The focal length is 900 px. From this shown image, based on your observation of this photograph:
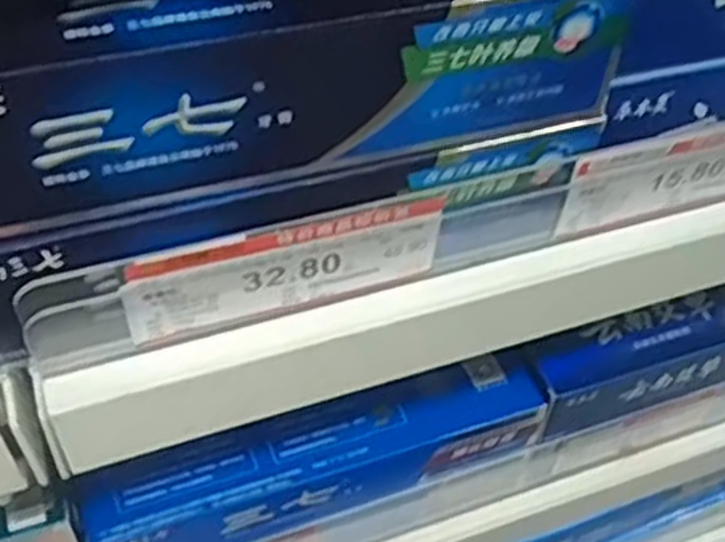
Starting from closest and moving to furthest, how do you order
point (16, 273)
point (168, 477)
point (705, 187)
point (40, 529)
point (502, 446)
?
1. point (16, 273)
2. point (705, 187)
3. point (40, 529)
4. point (168, 477)
5. point (502, 446)

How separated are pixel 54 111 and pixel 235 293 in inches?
3.35

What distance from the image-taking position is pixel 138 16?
0.740 feet

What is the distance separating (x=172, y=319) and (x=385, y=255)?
7.1 cm

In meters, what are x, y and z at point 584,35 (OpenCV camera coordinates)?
(0.064, -0.068, 0.260)

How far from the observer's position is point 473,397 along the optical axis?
45.5cm

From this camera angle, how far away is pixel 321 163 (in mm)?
264

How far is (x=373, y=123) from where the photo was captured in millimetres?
261

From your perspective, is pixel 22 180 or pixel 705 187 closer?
pixel 22 180

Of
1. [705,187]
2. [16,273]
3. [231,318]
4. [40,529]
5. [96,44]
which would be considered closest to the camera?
[96,44]

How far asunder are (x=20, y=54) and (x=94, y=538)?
0.817ft

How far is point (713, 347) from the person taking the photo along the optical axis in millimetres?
474

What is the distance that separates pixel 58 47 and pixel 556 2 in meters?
0.131

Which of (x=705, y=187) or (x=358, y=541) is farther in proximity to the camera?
(x=358, y=541)

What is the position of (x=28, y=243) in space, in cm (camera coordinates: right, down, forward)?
(-9.0, -0.7, 24.8)

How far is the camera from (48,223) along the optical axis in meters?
0.246

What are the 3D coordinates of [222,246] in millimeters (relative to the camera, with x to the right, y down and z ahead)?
(-41, -7, 267)

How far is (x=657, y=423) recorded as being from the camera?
1.672 ft

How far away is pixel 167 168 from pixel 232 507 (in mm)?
214

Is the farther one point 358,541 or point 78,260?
point 358,541

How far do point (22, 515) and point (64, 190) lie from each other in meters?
0.188

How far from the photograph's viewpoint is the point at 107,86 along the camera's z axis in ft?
0.730

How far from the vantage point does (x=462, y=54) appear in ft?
0.823
